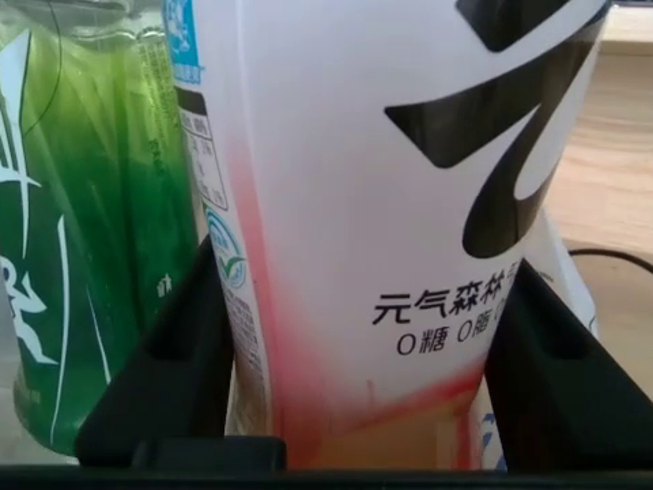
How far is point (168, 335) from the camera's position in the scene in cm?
8.5

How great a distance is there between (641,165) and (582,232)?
0.069 m

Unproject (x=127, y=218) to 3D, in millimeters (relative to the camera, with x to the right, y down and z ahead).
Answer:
(-50, -7, 111)

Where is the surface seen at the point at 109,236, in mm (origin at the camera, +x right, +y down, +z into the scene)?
(-54, -2, 109)

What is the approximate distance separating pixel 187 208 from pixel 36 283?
4.2 cm

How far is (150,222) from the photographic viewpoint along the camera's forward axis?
0.377ft

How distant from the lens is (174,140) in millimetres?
114

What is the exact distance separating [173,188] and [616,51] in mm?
338

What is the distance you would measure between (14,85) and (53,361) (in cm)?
7.0

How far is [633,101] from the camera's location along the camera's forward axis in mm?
348

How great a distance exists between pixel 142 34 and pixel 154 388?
7.5cm

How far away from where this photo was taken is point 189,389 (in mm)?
72

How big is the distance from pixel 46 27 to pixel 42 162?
29 millimetres

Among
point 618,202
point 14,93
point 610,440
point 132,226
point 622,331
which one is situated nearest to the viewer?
point 610,440

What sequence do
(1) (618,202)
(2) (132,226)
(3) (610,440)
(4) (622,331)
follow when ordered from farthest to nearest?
(1) (618,202) > (4) (622,331) > (2) (132,226) > (3) (610,440)

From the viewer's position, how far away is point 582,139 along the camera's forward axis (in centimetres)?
37.0

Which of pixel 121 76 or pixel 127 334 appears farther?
pixel 127 334

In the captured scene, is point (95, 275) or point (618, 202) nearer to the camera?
point (95, 275)

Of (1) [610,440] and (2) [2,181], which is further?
(2) [2,181]

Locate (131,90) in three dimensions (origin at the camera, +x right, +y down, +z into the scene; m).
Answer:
(-0.045, -0.035, 0.101)

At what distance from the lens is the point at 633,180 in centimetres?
36.8

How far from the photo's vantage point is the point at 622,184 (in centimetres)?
37.2

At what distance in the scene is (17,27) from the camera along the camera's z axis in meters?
0.086
